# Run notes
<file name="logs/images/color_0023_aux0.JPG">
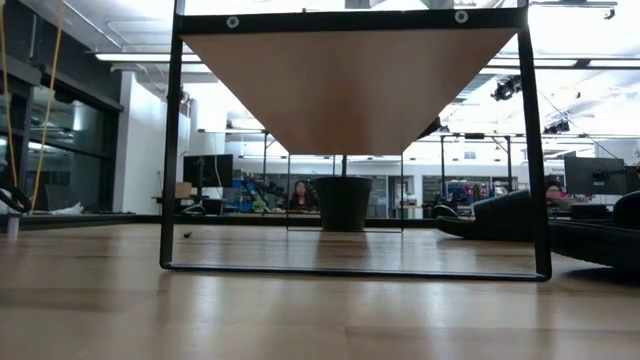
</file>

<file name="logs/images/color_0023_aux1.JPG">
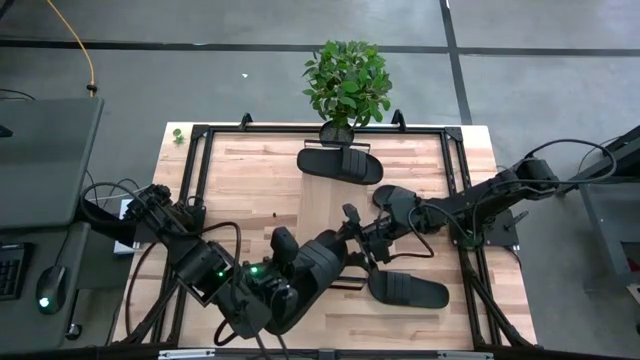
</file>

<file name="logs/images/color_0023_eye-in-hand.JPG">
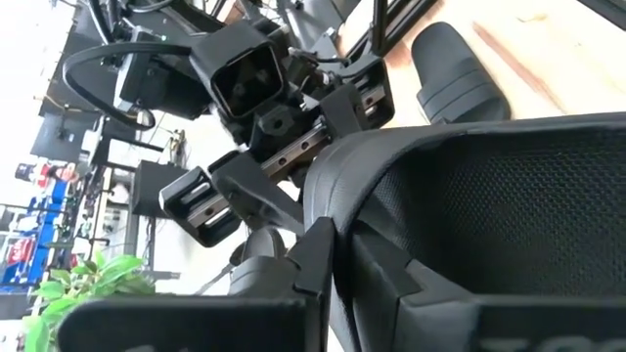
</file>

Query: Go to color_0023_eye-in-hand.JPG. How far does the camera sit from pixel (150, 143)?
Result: around 4.317 meters
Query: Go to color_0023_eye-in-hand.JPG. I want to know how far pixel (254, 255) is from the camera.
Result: around 0.457 meters
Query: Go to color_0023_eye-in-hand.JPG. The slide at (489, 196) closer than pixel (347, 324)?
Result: nope
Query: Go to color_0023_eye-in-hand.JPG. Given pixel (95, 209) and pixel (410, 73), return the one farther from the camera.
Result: pixel (95, 209)
